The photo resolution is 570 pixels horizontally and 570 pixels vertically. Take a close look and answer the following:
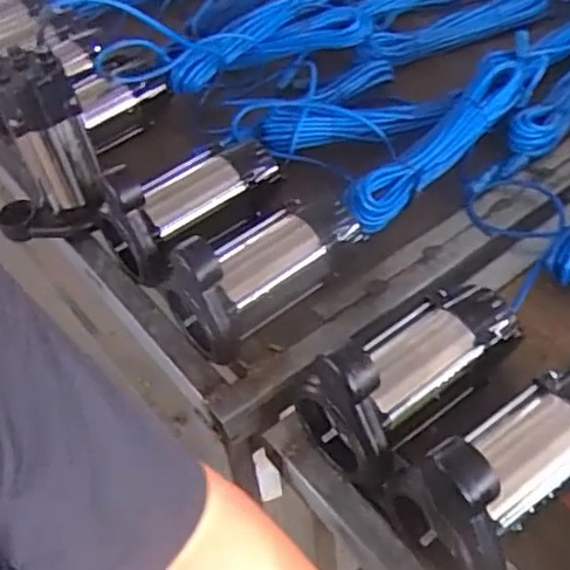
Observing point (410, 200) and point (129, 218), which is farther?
point (410, 200)

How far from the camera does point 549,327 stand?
772 millimetres

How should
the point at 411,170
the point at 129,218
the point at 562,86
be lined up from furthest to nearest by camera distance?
1. the point at 562,86
2. the point at 411,170
3. the point at 129,218

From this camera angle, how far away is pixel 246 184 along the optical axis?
34.86 inches

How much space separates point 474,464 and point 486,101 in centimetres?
60.4

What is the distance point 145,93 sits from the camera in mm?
1045

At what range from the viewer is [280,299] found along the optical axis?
2.677ft

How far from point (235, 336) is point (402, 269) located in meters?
0.23

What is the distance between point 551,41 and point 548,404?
0.68m

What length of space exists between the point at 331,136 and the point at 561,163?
0.33m

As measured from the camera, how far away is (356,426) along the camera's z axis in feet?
2.00

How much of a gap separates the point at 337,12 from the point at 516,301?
24.04 inches

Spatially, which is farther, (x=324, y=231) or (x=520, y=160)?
(x=520, y=160)

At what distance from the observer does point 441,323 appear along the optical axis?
2.329 ft

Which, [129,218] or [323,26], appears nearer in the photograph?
[129,218]

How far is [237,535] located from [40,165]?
2.090ft

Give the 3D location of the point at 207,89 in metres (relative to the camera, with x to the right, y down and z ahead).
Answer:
(-0.128, -0.323, 1.118)

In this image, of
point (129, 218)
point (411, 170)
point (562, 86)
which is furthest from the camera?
point (562, 86)

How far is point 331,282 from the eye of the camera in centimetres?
83.9

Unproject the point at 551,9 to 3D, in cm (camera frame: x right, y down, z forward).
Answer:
(46.2, -47.7, 118.1)

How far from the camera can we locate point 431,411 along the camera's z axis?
2.254 ft

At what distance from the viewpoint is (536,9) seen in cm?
117.8

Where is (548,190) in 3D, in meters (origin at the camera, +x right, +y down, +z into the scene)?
(0.361, -0.130, 0.936)
